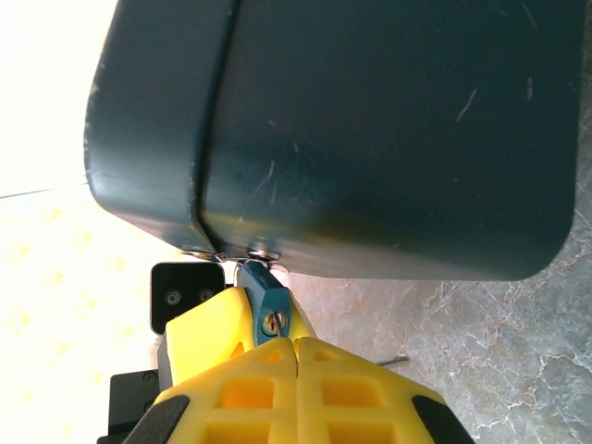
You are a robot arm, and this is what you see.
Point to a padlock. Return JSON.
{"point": [266, 305]}

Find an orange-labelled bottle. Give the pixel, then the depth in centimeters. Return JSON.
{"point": null, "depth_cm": null}

